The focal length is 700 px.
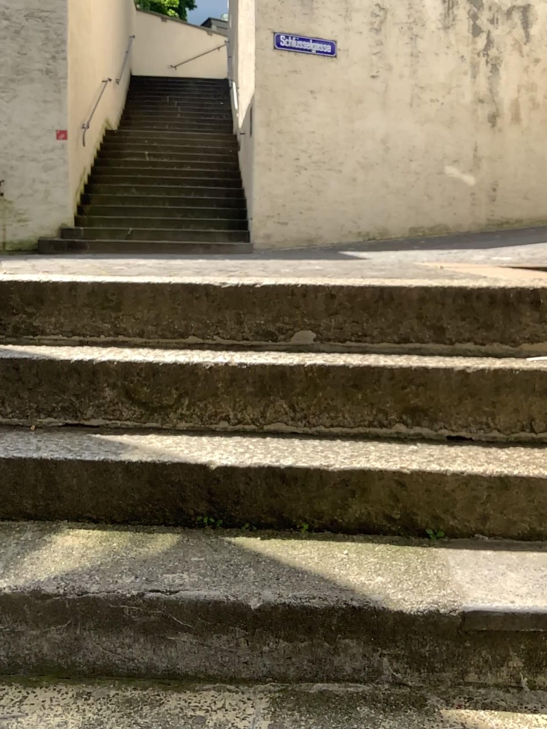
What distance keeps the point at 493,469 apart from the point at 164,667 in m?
0.75

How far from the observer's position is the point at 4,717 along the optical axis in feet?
3.78

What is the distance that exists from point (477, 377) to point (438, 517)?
40 cm

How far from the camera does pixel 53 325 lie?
2.03m

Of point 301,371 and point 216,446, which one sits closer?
point 216,446

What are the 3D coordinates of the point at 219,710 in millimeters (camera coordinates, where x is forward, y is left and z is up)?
(1159, 88, -563)

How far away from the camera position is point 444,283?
6.26 ft

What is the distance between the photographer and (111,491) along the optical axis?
1.52 m

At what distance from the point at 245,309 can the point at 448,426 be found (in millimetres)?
652

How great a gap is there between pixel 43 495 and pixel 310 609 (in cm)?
66

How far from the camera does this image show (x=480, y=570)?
131 centimetres

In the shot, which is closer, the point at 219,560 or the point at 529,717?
the point at 529,717

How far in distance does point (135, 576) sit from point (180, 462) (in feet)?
0.93

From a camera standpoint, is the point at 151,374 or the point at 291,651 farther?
the point at 151,374

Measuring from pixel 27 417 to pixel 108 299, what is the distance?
42 cm

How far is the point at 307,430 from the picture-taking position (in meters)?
1.72

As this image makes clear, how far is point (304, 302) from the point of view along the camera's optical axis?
1.95m

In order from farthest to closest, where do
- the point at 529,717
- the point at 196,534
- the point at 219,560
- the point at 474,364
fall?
1. the point at 474,364
2. the point at 196,534
3. the point at 219,560
4. the point at 529,717

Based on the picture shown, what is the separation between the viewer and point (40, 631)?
1.26m

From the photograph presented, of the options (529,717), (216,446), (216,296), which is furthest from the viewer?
(216,296)

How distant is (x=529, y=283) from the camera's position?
188 centimetres

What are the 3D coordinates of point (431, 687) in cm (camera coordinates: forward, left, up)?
(120, -27, -55)

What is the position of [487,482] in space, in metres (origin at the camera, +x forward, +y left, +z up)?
(1.44, -0.44, -0.24)
